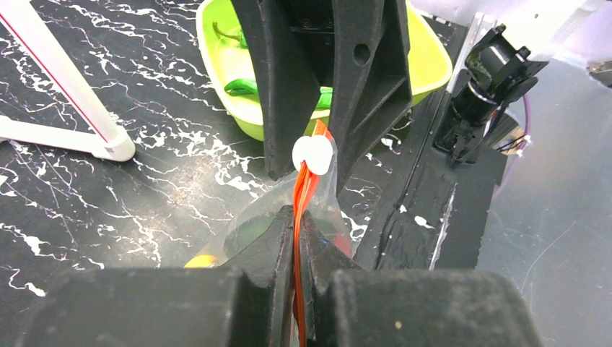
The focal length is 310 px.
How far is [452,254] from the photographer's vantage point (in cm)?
41.2

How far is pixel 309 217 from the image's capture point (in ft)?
0.416

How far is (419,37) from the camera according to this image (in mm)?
519

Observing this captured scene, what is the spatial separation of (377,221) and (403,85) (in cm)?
27.6

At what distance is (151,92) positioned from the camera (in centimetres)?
48.9

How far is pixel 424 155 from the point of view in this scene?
0.486 meters

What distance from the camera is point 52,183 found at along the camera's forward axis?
40.3 cm

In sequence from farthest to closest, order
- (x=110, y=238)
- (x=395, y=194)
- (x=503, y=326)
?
(x=395, y=194) → (x=110, y=238) → (x=503, y=326)

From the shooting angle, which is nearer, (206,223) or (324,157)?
(324,157)

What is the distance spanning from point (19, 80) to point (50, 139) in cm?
15.6

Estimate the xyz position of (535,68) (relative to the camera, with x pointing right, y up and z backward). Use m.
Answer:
(0.308, 0.141, -0.403)

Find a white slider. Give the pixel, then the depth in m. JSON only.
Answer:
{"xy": [312, 153], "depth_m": 0.126}

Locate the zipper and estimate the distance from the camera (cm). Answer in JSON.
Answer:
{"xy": [303, 191], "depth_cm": 12.6}

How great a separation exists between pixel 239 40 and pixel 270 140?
423 millimetres

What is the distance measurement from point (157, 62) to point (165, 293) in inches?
22.54

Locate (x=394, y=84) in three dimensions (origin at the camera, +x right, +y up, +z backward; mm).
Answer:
(53, 51, -174)

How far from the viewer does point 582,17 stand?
35.0cm

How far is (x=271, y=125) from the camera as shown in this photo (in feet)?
0.603

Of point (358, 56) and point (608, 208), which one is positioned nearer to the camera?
point (358, 56)
